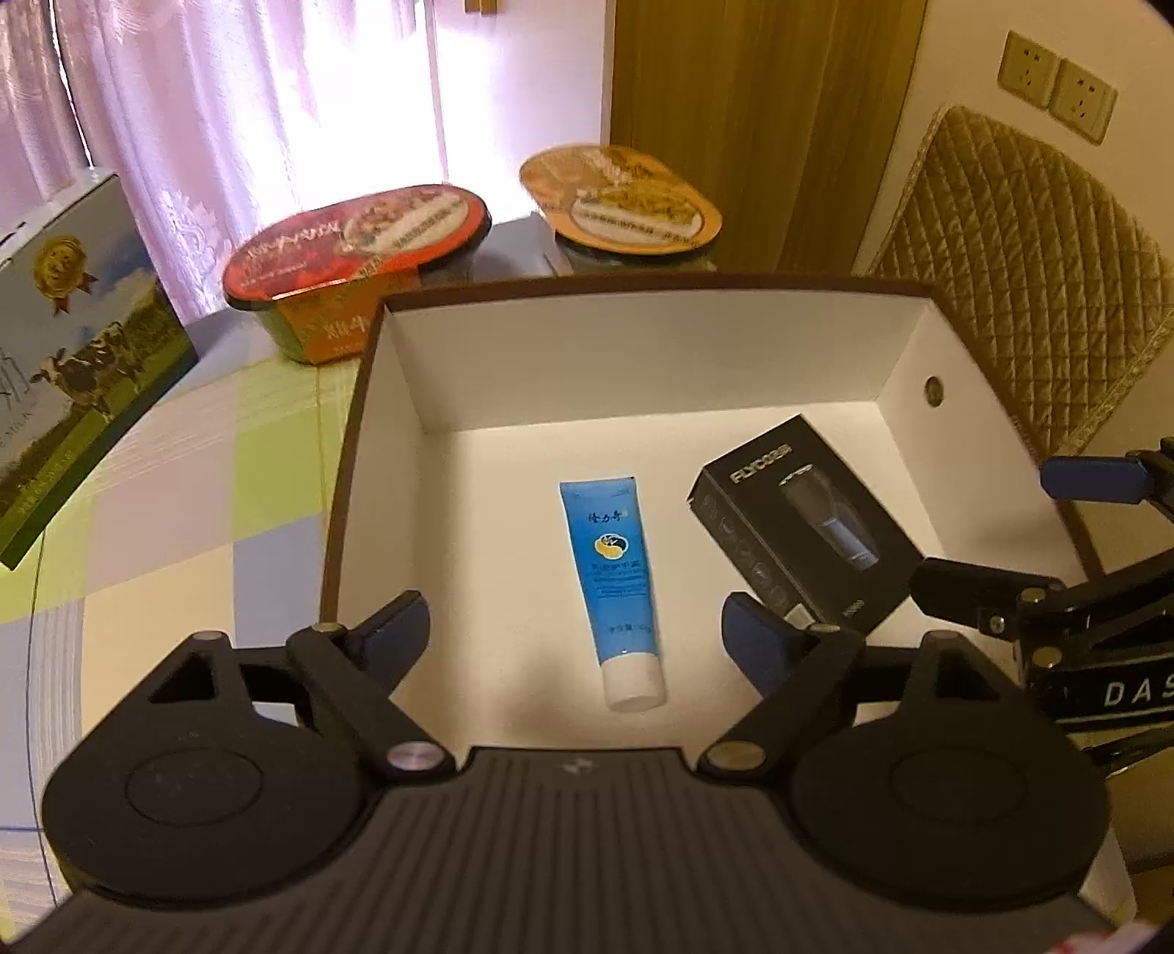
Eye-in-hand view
(1) Check whether the width of the glossy blue tube at (613, 580) is under 21 millimetres.
Solution: no
(2) Tell me how far it is between the glossy blue tube at (613, 580) and the white-walled cardboard box at (661, 353). [millimeters]
Solution: 135
